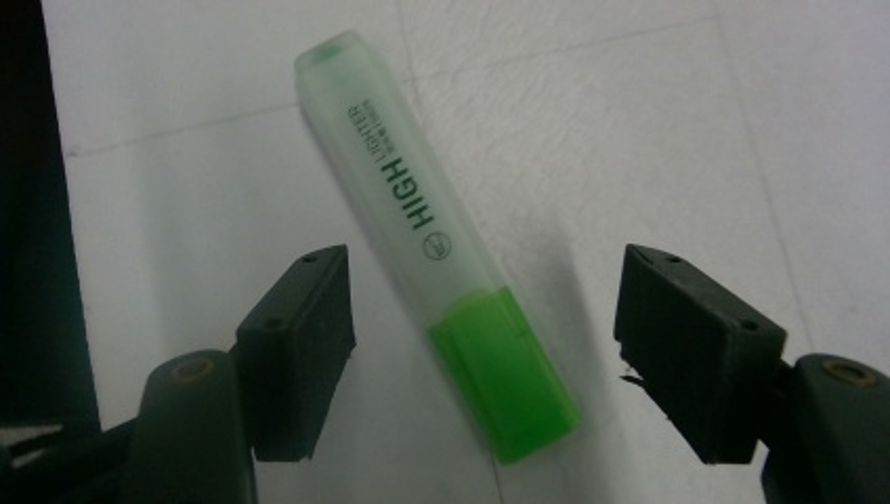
Could a parallel gripper set to 4 centimetres close around the green highlighter at 427,240? Yes or no?
=> yes
What's the end-to-end length of the green highlighter at 427,240? Roughly is fine. Don't use digits.
=> twelve centimetres
camera to the green highlighter at 427,240 distance pls
Roughly is fine. Don't use digits.
=> twelve centimetres
